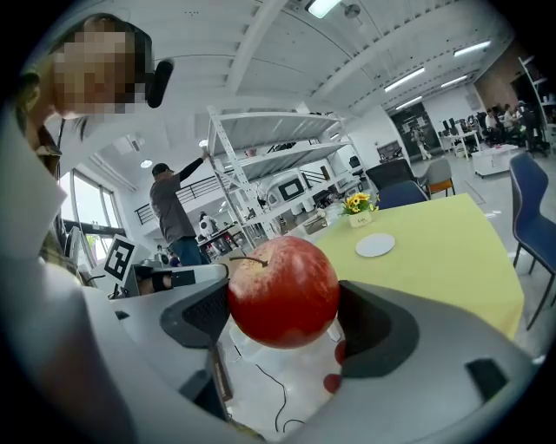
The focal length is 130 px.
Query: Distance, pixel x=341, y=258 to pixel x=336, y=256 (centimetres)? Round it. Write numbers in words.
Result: Four centimetres.
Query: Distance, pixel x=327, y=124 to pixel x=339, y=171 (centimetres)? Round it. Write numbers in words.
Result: Eighty-nine centimetres.
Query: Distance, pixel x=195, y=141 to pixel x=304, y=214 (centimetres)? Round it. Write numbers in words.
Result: Five hundred forty-eight centimetres.
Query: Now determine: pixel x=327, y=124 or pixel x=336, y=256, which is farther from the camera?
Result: Pixel x=327, y=124.
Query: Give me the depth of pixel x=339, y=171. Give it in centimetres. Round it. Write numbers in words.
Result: Two hundred thirty-two centimetres.
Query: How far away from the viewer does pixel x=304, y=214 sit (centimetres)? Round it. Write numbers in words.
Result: Four hundred fifty-one centimetres.
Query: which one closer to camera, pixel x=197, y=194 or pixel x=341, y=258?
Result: Pixel x=341, y=258.
